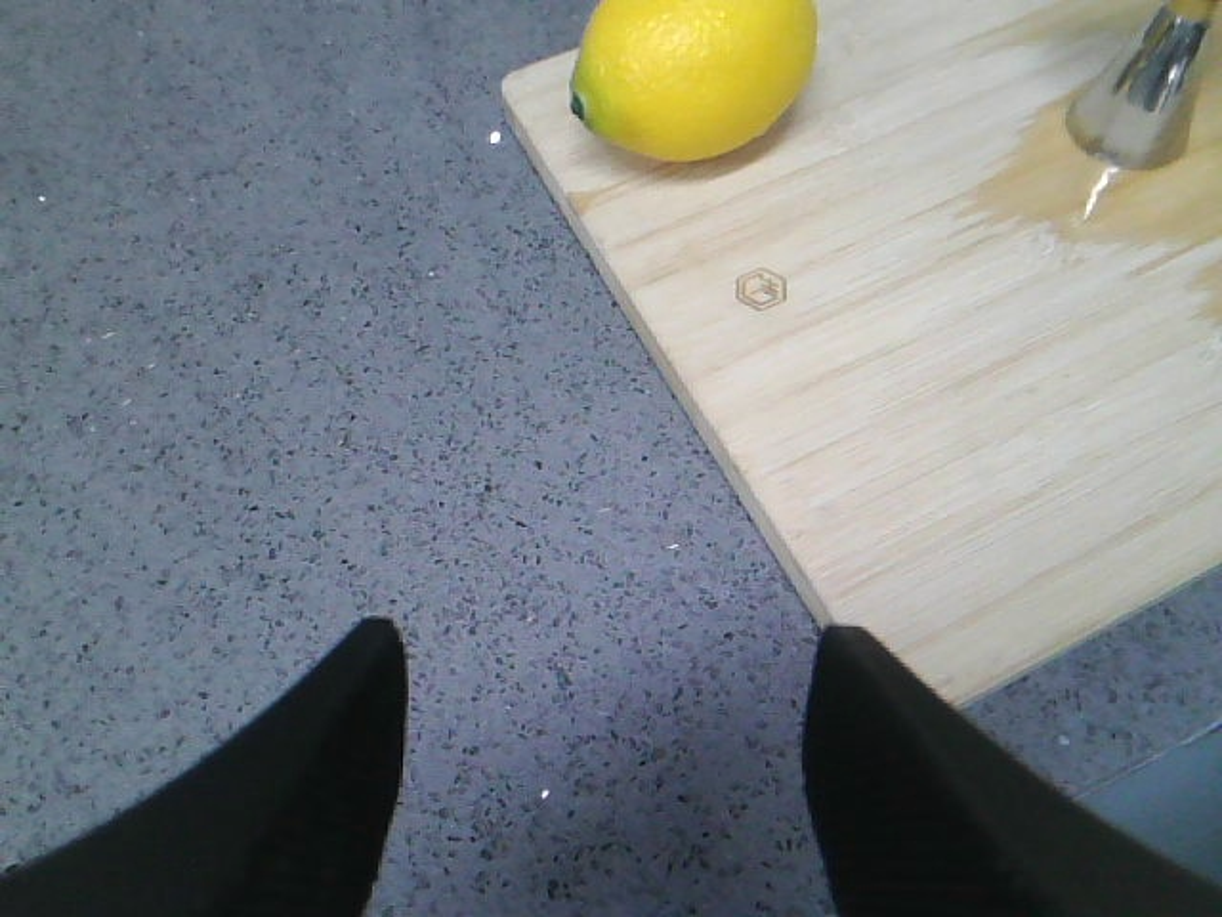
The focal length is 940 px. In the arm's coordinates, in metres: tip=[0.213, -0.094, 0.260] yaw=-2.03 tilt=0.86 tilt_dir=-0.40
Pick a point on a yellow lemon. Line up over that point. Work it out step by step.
Yellow lemon: pixel (680, 81)
Going straight down, the gripper lands at: (624, 819)
Gap right in the picture ≈ 0.017 m
Gap up in the picture ≈ 0.206 m
Picture right, in the arm's axes = (cos(yaw), sin(yaw)) = (cos(-2.03), sin(-2.03)) = (-0.443, -0.896)
Picture up, in the arm's axes = (-sin(yaw), cos(yaw)) = (0.896, -0.443)
Move = gap right × picture right + gap up × picture up = 0.017 × (-0.443, -0.896) + 0.206 × (0.896, -0.443) = (0.177, -0.106) m
Goal = tip + move = (0.213, -0.094) + (0.177, -0.106) = (0.390, -0.200) m
Distance to move = √(0.177² + (-0.106)²) = 0.206 m
Lined up already (within 0.02 m)? 0.206 ≥ 0.02, so no
